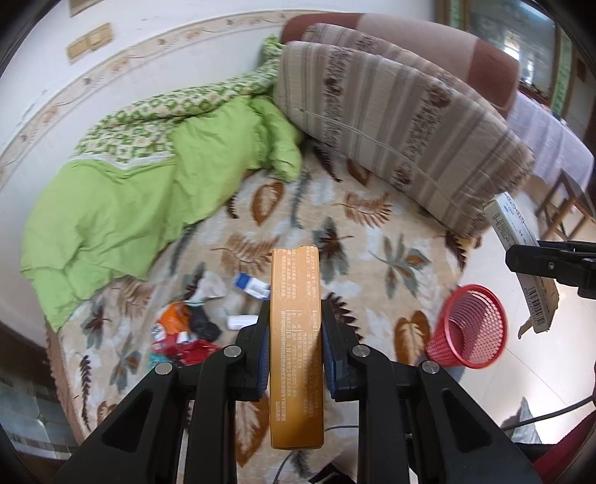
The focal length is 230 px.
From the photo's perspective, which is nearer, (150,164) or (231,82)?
(150,164)

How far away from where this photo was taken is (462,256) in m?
0.505

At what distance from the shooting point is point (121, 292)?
0.503m

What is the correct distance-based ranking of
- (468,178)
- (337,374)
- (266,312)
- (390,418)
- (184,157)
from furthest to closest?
1. (184,157)
2. (468,178)
3. (266,312)
4. (337,374)
5. (390,418)

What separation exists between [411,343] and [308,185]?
1.714 ft

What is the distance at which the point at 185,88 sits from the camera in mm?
631

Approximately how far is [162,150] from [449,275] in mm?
837

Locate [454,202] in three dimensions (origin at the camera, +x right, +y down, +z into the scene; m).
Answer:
(0.383, -0.111, 0.456)

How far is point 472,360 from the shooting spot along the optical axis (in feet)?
1.384

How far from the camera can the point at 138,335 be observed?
435mm

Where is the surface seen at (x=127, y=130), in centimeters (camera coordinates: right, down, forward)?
(-54.3, -37.5, 51.2)

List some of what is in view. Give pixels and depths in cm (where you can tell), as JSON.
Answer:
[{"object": "leaf-patterned bedspread", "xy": [373, 238], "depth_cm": 55.8}, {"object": "small blue-white box", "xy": [251, 285], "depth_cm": 47.2}, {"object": "red mesh waste basket", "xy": [471, 327]}, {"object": "green quilt", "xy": [123, 208], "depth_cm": 46.3}, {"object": "orange medicine box", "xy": [296, 335], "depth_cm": 9.5}]

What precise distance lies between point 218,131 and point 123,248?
43.3 cm

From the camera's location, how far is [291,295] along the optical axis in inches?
4.07

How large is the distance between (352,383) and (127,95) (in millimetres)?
948

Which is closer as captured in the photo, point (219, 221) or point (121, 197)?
point (121, 197)

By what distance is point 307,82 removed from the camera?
532 millimetres

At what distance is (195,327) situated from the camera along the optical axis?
423 millimetres
